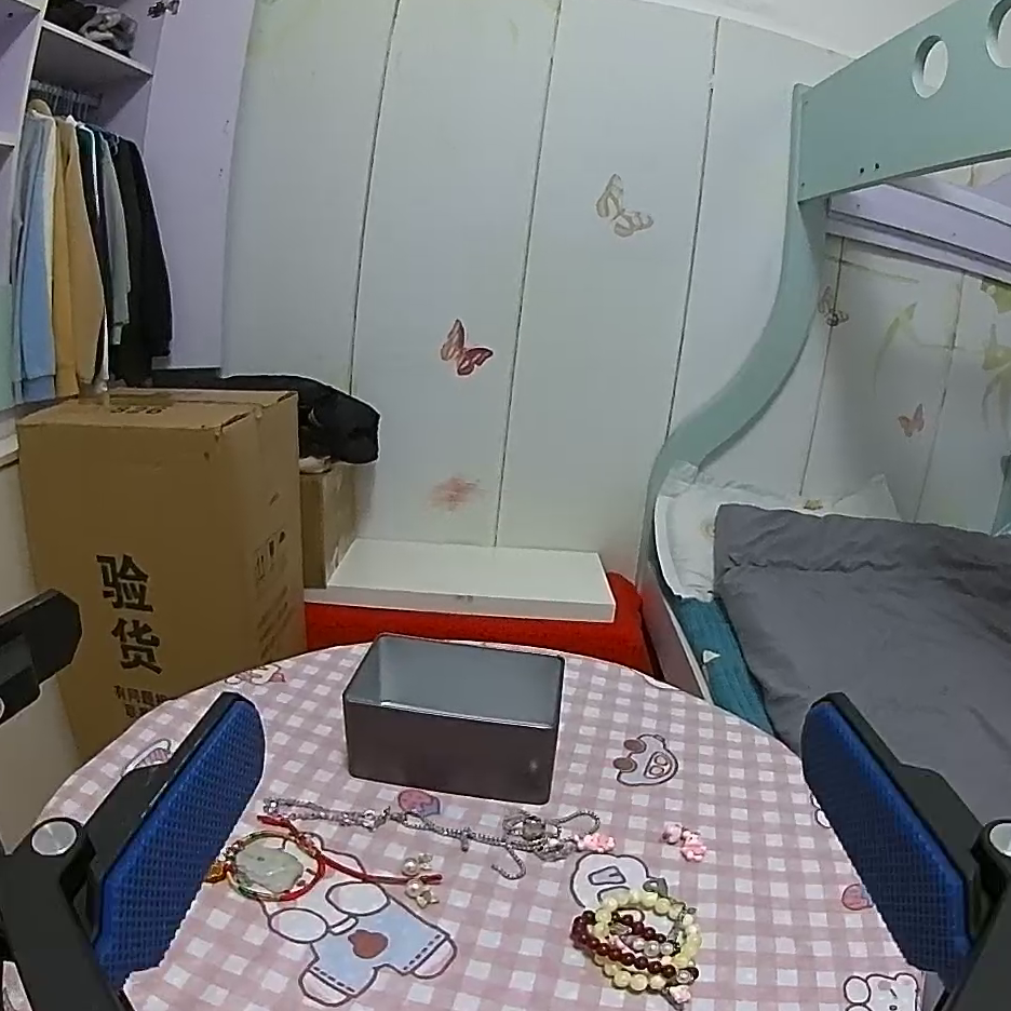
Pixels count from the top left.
(1) Suppose the robot's fingers can barely span the grey box at (444,717). Would they span the white board at (630,79)?
a. yes b. no
Solution: b.
(2) Which of the white board at (630,79) or the grey box at (444,717) would a compact lightbox more easily hold for photographing?
a. the white board b. the grey box
Solution: b.
(3) Could the gripper sweep through the whole right half of the photo and hit the part of the tall cardboard box at (162,508)?
a. no b. yes
Solution: a.
(4) Which side should I shove the tall cardboard box at (162,508) from, right or left, so it slides out of the frame across the more distant side edge?
a. right b. left
Solution: b.
